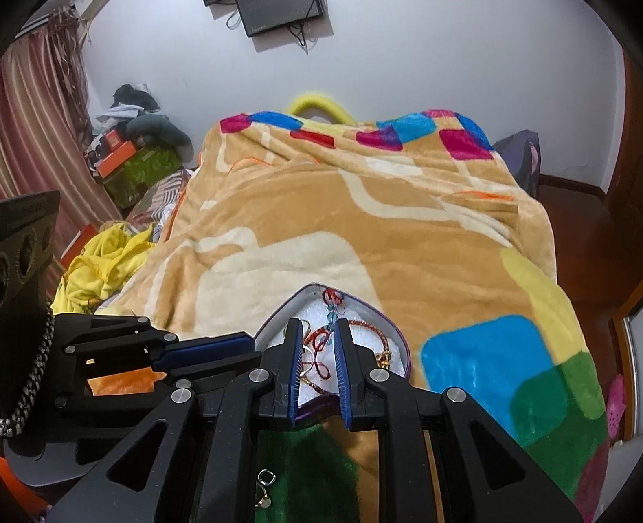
(1) Farther one, pixel [185, 407] or pixel [414, 320]?
Solution: Of pixel [185, 407] and pixel [414, 320], the camera is farther from pixel [414, 320].
(2) distance from camera to pixel [353, 56]?
Solution: Pixel [353, 56] is at a depth of 91.6 cm.
(3) How far back from the lens is pixel [456, 107]?
Solution: The camera sees pixel [456, 107] at a depth of 98.0 cm.
(4) Any idea how far pixel [353, 56] is from pixel [185, 407]?
Solution: Between pixel [353, 56] and pixel [185, 407], the distance is 136.5 cm.
(5) farther from camera: pixel [488, 341] than pixel [413, 142]? Answer yes or no.
Solution: no
(6) What is the distance between the camera and pixel [398, 198]?
Solution: Pixel [398, 198] appears at a camera distance of 27.1 cm.
(7) What is the distance between pixel [413, 142] and pixel [414, 320], measured point to point?
Solution: A straight line from pixel [413, 142] to pixel [414, 320] would be 50.2 cm long.
(8) What's the 3D distance pixel [488, 341] to pixel [456, 107]?
Solution: The straight-line distance between pixel [488, 341] and pixel [456, 107] is 132.4 cm.
